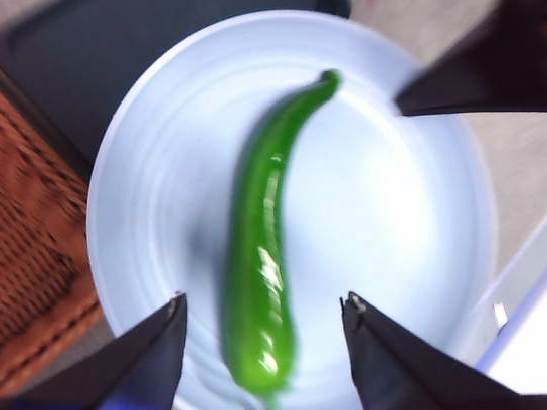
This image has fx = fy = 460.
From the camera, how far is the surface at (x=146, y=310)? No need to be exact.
220 mm
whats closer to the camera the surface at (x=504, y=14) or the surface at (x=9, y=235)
the surface at (x=504, y=14)
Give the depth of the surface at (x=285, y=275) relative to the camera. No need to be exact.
214 mm
